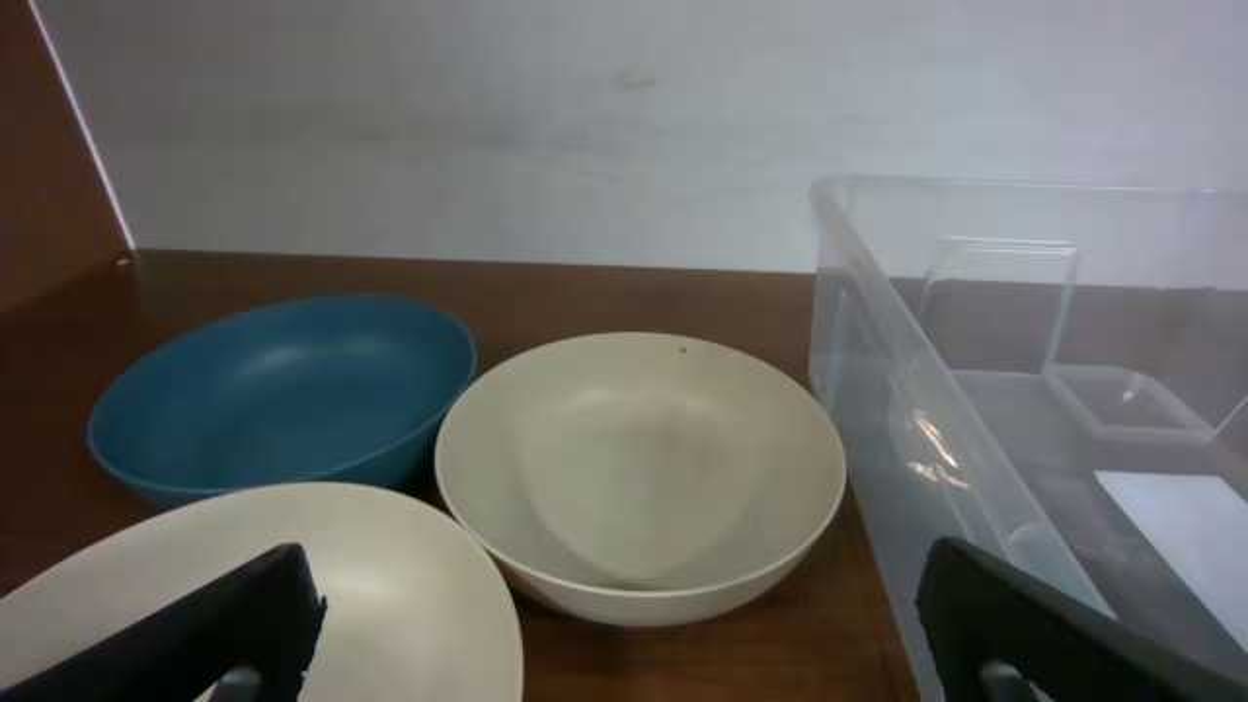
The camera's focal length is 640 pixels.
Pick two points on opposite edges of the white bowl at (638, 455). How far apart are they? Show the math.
Real size ≈ 18.4 cm
Opposite edges: (439, 479), (843, 479)
Size in pixels = 843 - 439 = 404 px
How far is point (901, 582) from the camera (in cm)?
26.6
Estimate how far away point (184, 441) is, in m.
0.370
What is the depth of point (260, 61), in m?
0.555
